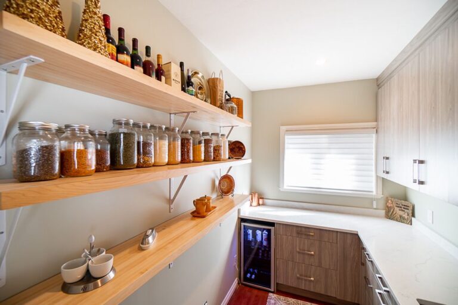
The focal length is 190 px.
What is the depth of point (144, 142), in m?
0.99
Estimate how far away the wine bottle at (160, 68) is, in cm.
110.6
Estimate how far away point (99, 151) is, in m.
0.81
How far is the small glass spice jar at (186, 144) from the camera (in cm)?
132.3
